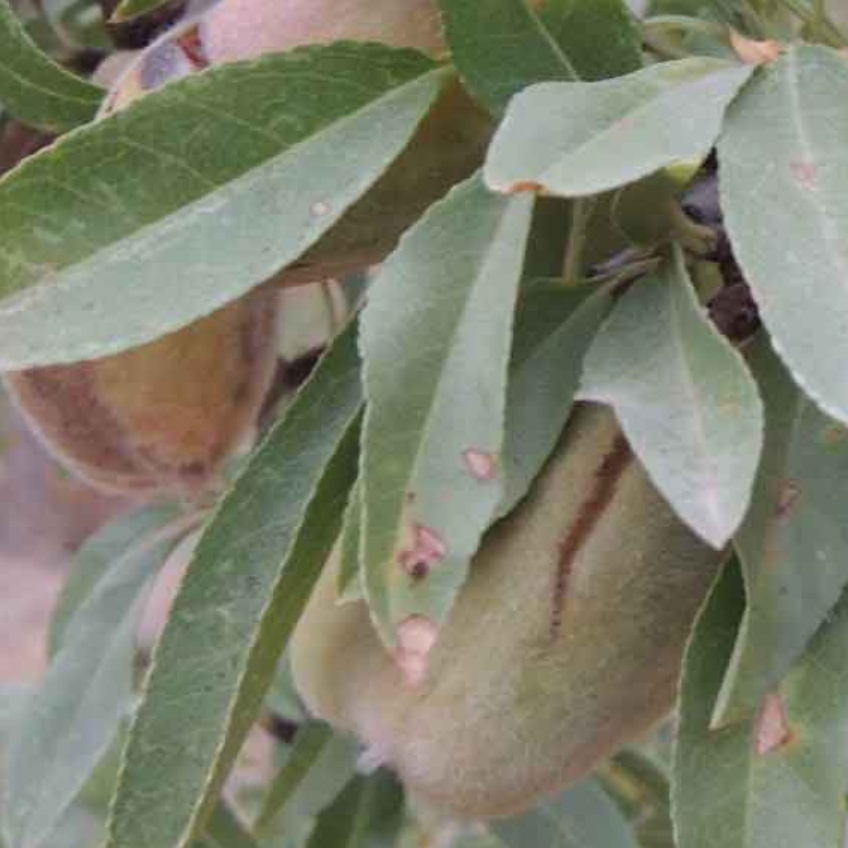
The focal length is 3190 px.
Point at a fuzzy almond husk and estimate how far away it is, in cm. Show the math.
Pixel: (524, 638)
Edge pixels: (380, 754), (677, 518)
Apparent size = √((677 - 380)² + (754 - 518)²) = 379 px
Physical size ≈ 3.5 cm
Depth = focal length · physical size / apparent size = 3190 · 3.5 / 379 = 29.5 cm
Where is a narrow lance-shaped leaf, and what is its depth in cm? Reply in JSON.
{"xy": [152, 213], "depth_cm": 27.6}
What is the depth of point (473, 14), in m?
0.279
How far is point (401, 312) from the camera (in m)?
0.271
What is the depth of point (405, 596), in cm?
26.7
